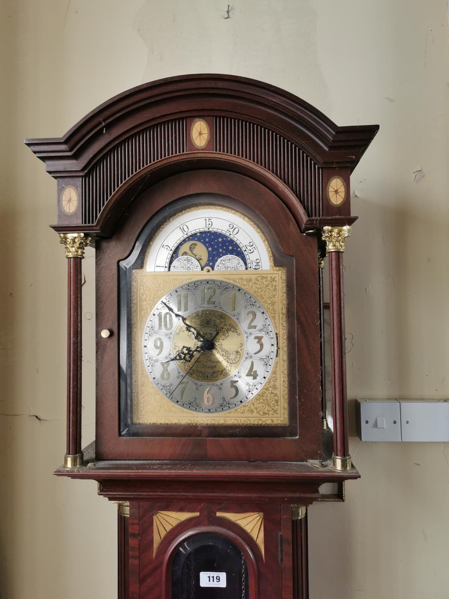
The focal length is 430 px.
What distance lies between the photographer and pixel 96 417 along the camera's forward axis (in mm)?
957

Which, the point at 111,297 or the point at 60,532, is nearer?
the point at 111,297

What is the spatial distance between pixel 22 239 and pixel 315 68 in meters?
1.06

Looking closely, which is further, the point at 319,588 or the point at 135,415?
the point at 319,588

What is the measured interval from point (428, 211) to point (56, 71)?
4.08ft

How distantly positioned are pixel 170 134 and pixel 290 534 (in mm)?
906

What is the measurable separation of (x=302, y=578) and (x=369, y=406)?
489 millimetres

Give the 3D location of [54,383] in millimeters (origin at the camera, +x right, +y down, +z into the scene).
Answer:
(-531, 262, 1337)

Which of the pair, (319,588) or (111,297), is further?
(319,588)

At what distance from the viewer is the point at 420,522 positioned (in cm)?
125

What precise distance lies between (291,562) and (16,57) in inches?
64.4

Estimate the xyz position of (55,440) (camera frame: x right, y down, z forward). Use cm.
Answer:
(-52, 44, 133)

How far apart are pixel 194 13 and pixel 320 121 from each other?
0.77 meters

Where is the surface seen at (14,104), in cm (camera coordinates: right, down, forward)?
(-68, -63, 138)

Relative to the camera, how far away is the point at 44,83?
1.38m

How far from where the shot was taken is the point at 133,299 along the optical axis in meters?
0.99

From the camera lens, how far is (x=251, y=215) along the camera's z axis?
0.97m

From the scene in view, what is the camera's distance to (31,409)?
4.40ft

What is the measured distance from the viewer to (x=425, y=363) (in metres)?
1.27

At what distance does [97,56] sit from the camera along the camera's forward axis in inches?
53.9

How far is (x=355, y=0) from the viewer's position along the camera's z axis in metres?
1.32
